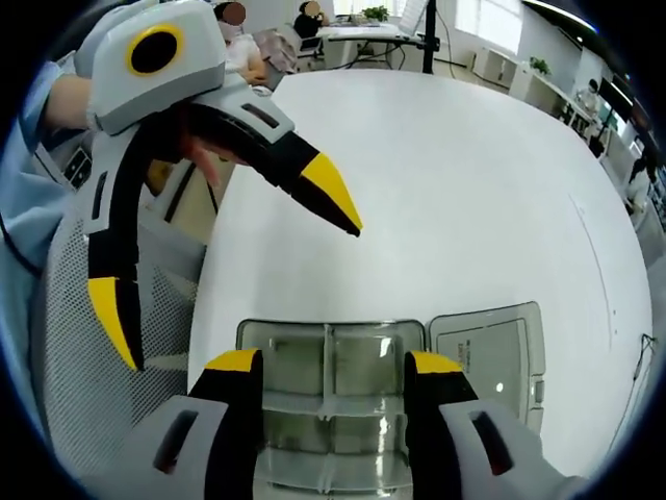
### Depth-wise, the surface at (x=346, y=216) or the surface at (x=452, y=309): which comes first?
Out of the surface at (x=346, y=216) and the surface at (x=452, y=309), closest to the camera is the surface at (x=346, y=216).

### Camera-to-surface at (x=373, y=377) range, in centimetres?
The estimated depth of the surface at (x=373, y=377) from the camera is 14.4cm.

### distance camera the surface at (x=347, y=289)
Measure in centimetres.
The distance from the camera to the surface at (x=347, y=289) is 17.8cm.

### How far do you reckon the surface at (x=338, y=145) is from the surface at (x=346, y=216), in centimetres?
Taking depth into account, the surface at (x=338, y=145) and the surface at (x=346, y=216) are 19.2cm apart.

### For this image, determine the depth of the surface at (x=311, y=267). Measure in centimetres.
Relative to the camera, the surface at (x=311, y=267) sits at a depth of 18.9cm.

